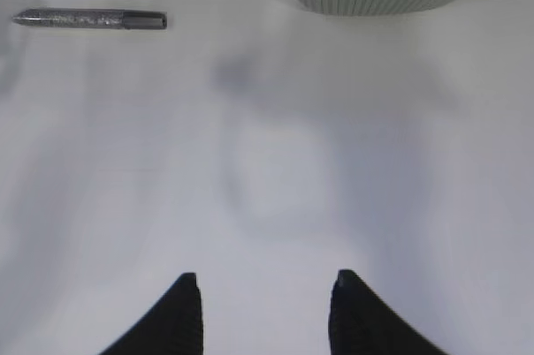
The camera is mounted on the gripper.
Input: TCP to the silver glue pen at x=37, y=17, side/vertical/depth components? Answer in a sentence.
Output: The TCP reaches the silver glue pen after a tool-frame translation of 181 mm left, 55 mm up and 295 mm forward.
